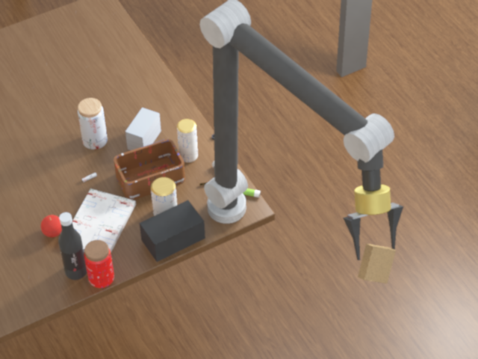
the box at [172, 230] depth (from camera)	321 centimetres
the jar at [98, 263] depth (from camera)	311 centimetres
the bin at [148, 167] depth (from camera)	346 centimetres
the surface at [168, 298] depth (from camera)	408 centimetres
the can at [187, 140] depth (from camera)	339 centimetres
